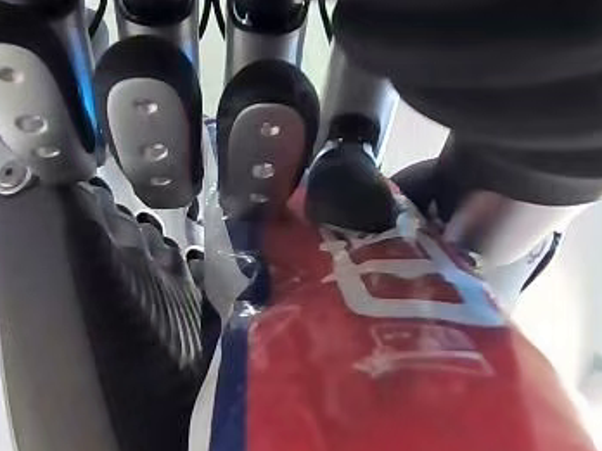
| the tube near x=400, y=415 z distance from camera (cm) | 6.5 |
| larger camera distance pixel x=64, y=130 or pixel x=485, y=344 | pixel x=64, y=130 |
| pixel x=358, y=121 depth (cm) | 13.0 |
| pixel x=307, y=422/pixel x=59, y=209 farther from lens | pixel x=59, y=209 |
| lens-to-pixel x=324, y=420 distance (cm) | 6.6 |
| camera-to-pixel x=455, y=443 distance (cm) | 6.1 |
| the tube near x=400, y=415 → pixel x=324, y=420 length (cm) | 0.9 |
